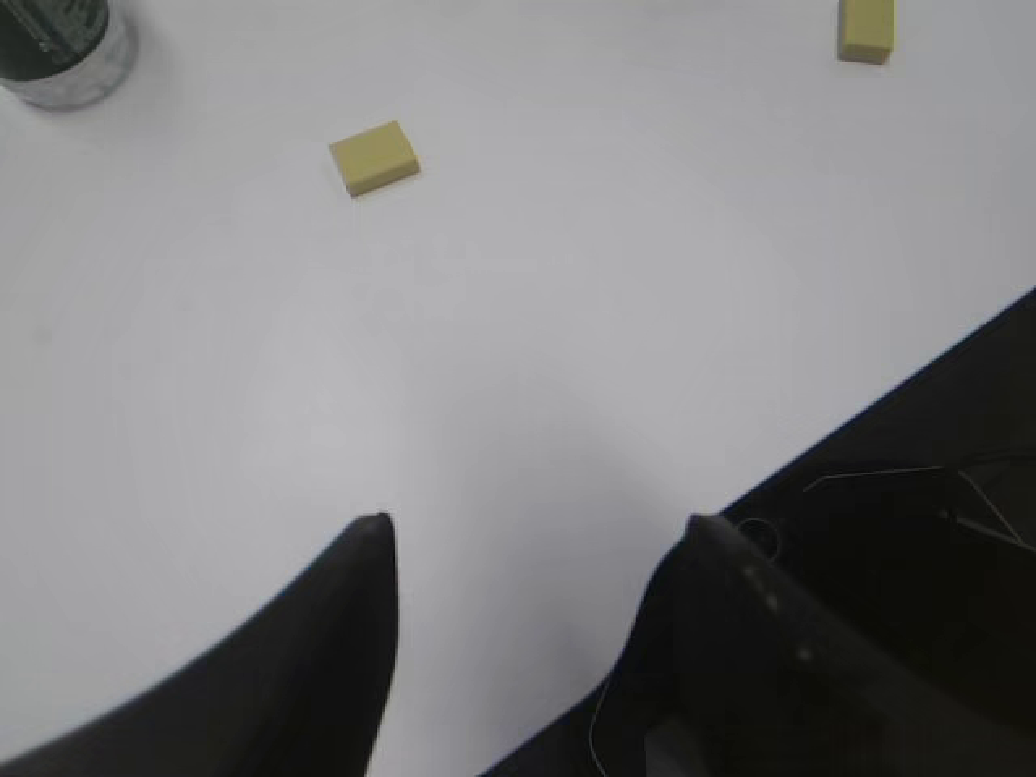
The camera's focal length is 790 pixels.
Width-wise, the yellow eraser at (376, 157) comes in at 31 millimetres.
A string stretched from the bottle at (67, 49) to the yellow eraser at (376, 157) would measure 128 millimetres.
Measured from the camera, the bottle at (67, 49) is 322 millimetres away.
